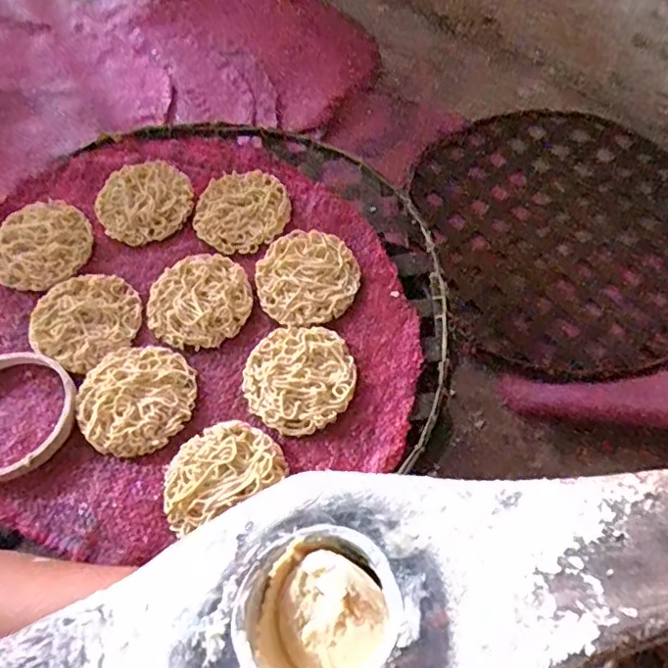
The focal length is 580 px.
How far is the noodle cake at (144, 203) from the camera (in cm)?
46.4
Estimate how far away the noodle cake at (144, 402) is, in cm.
38.8
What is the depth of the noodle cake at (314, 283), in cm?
42.5
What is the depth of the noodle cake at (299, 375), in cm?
39.1
